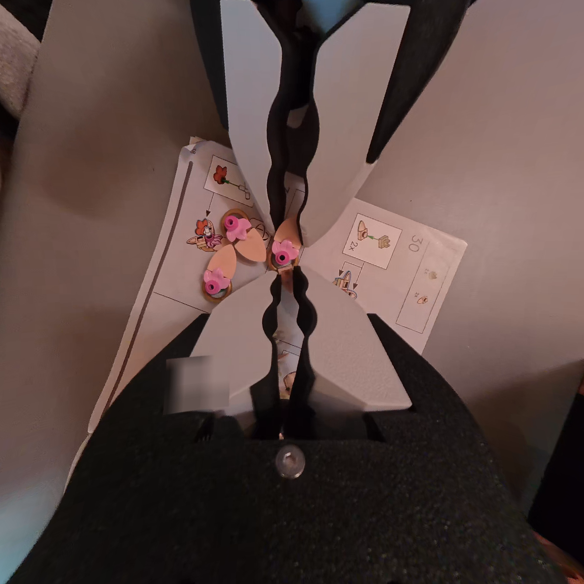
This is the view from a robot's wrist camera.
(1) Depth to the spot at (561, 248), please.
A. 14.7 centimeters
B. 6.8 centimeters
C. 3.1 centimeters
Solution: A.
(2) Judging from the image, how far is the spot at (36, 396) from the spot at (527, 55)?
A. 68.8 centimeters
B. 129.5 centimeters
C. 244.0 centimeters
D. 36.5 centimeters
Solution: D.
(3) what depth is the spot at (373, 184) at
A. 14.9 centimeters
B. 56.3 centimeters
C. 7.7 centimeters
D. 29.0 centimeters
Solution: A.
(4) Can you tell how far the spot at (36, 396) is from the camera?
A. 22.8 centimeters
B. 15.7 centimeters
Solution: B.
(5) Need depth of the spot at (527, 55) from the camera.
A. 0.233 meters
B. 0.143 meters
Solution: B.
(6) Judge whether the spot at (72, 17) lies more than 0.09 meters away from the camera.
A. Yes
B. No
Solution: A.
